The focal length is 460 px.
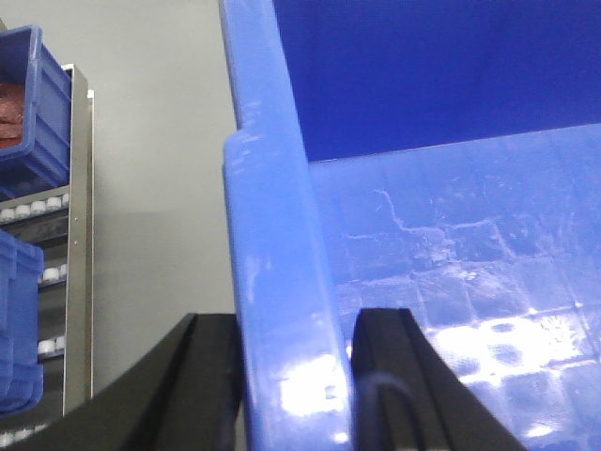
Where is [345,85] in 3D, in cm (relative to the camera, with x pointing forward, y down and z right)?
(26.7, -6.8, 3.3)

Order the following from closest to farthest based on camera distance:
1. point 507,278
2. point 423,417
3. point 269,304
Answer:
point 423,417 < point 269,304 < point 507,278

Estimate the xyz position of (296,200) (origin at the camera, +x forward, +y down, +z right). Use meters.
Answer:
(0.105, -0.001, 0.002)

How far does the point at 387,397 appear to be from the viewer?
8.2cm

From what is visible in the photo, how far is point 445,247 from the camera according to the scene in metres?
0.29

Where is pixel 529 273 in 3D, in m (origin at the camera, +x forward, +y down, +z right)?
(0.286, 0.042, 0.147)

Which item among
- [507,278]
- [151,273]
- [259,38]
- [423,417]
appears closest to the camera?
[423,417]

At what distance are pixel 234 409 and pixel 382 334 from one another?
0.03 metres

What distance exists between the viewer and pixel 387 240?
302 millimetres

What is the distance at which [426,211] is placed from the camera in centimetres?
29.8

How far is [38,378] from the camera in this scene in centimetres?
88.7

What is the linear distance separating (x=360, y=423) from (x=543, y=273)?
243 mm

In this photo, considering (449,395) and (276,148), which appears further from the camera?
(276,148)

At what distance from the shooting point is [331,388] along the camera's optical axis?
92 mm

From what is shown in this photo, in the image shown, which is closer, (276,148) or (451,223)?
(276,148)

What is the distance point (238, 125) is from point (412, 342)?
0.230 feet

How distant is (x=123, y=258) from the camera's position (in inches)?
41.26

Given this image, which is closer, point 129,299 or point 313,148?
point 313,148

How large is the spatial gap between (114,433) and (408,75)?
0.25 metres

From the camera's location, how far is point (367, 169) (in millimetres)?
323

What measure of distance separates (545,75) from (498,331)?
0.16m

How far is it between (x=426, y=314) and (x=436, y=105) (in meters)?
0.13

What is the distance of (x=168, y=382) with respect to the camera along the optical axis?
0.09 meters
